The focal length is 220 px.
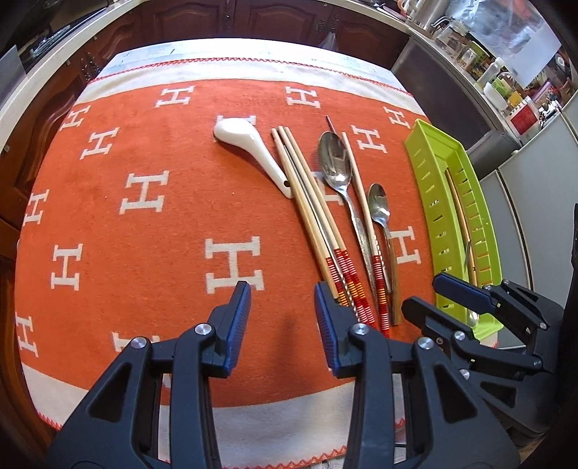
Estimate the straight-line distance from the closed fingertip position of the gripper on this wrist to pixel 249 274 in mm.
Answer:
53

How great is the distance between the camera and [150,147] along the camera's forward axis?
0.654 feet

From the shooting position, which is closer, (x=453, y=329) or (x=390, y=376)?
(x=390, y=376)

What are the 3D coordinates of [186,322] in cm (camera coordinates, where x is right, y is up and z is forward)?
(-7.6, -7.5, 15.0)

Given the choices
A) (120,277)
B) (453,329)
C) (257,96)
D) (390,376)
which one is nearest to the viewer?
(390,376)

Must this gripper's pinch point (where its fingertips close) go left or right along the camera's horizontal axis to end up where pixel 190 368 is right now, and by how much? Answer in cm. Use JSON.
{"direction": "left", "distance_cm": 3.0}

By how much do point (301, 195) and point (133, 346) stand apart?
178mm

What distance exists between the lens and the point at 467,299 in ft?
0.39

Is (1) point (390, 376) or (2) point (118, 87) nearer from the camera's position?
(1) point (390, 376)

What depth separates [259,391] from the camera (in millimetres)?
140

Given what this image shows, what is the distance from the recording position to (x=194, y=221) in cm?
18.2

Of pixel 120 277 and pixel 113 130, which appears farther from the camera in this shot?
pixel 113 130

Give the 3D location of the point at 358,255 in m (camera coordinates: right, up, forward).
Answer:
(0.071, -0.028, 0.202)

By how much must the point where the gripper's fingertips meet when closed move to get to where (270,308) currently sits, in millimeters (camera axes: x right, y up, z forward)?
(-10, -31, 38)

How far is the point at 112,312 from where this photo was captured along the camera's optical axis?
13.6 cm

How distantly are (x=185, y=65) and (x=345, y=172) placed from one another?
308mm

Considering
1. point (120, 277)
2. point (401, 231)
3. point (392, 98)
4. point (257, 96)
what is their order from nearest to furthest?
1. point (120, 277)
2. point (401, 231)
3. point (257, 96)
4. point (392, 98)

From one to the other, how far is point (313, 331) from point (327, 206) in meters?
0.11

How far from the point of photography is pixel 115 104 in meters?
0.21

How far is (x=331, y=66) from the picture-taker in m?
0.34

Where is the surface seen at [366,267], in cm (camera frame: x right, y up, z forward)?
(7.9, -3.9, 19.9)

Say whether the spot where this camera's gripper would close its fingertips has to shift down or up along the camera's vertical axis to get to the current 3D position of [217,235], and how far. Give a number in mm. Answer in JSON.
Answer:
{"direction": "up", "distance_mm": 28}

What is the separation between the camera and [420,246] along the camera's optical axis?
0.733 ft

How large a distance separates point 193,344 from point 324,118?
0.29 metres

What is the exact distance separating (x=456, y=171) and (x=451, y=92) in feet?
1.82

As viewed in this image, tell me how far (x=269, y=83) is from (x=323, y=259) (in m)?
0.26

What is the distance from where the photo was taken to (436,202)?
0.22 m
